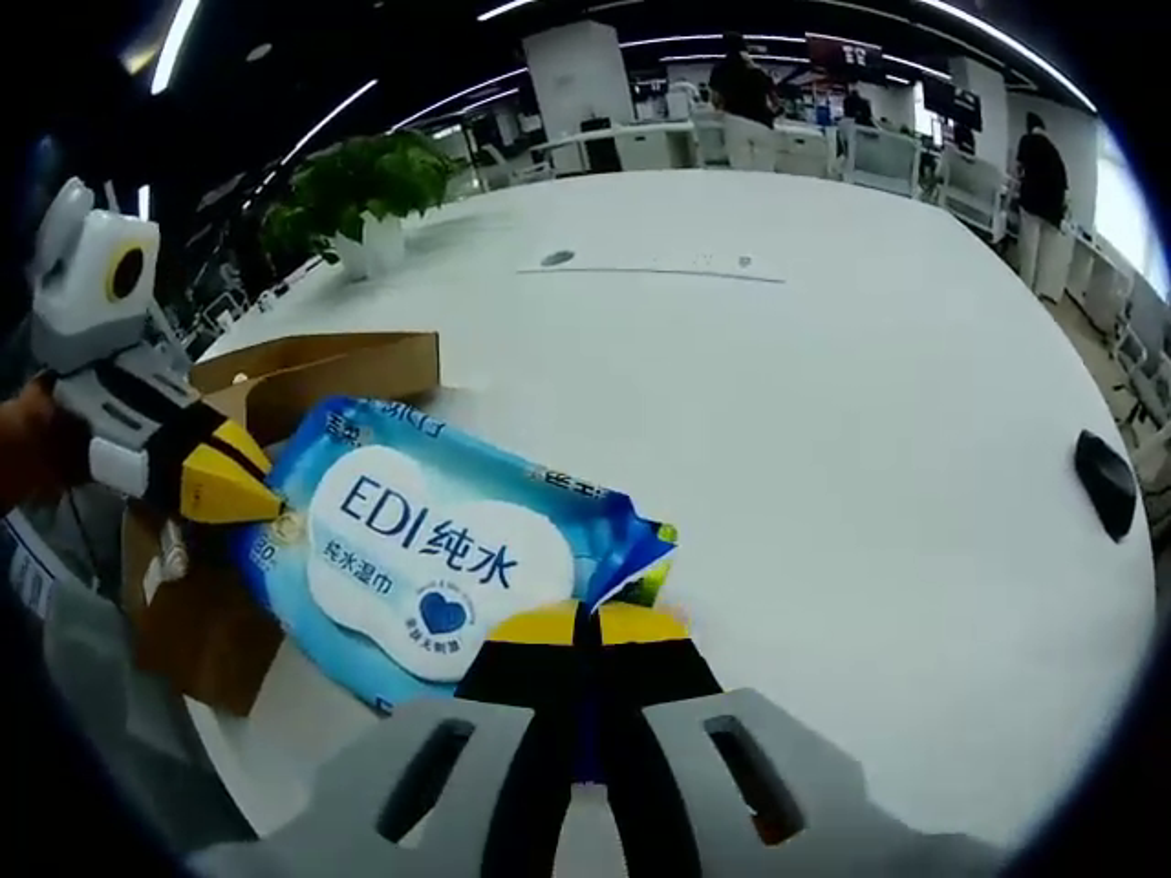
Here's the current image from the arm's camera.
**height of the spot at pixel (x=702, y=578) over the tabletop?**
0.0 cm

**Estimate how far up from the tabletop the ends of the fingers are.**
3.1 cm

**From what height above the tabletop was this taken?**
16.2 cm

